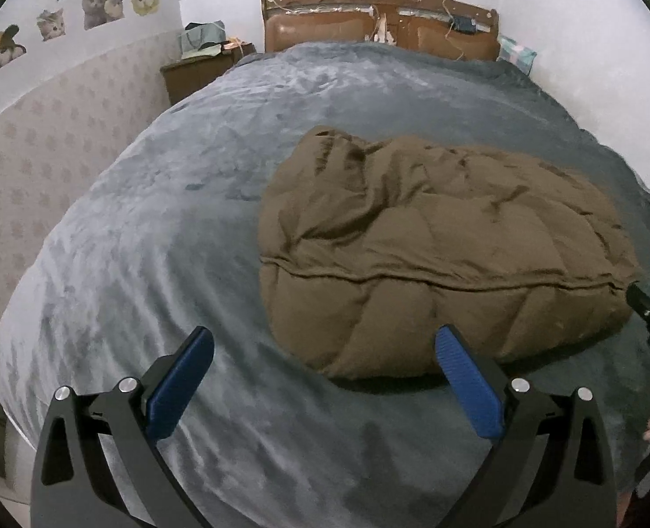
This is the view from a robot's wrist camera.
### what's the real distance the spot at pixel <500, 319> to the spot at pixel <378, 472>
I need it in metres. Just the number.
0.147

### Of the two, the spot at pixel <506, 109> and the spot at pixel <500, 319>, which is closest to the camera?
spot at pixel <500, 319>

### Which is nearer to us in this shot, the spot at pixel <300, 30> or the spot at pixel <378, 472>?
spot at pixel <378, 472>

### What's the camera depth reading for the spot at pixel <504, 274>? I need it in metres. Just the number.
0.175

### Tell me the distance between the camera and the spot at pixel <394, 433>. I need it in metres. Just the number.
0.179

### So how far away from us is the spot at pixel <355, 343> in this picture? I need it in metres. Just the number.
0.182

